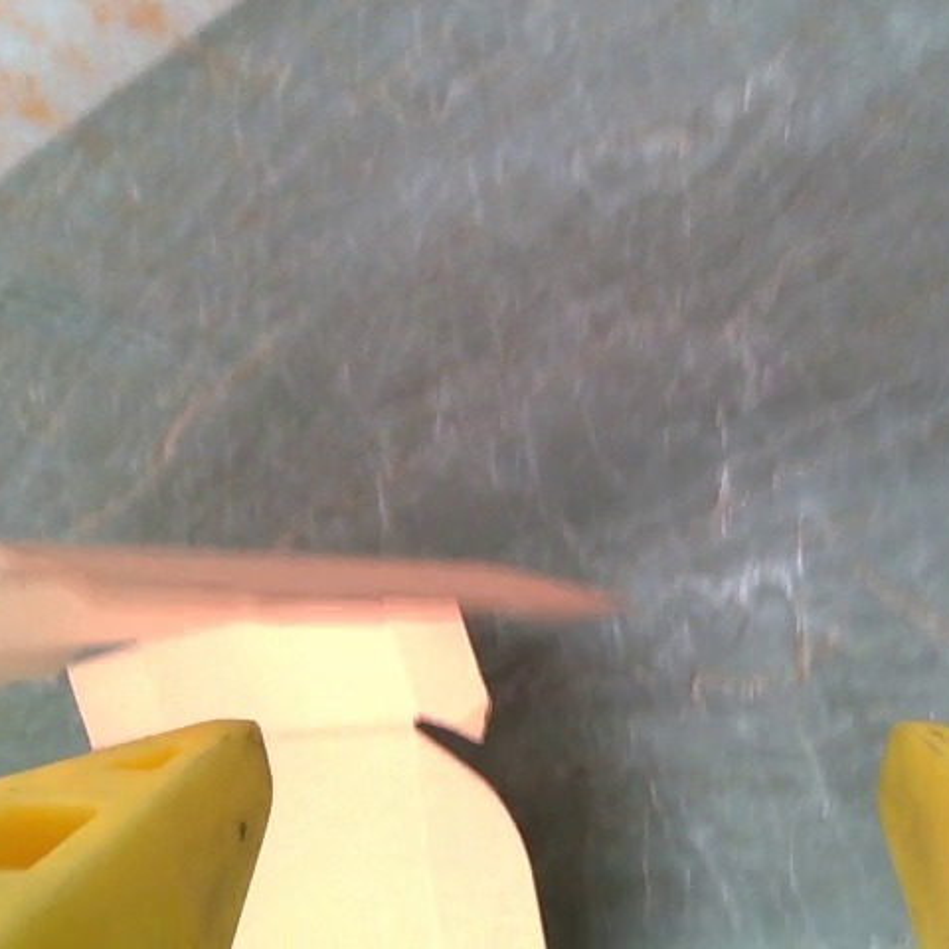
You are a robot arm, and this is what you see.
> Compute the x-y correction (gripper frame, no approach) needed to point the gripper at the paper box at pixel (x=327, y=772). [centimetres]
Shift 7.3 centimetres left and 10.9 centimetres down.
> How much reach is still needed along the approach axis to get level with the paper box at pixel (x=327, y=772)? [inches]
Roughly 3.9 inches ahead of the tips.
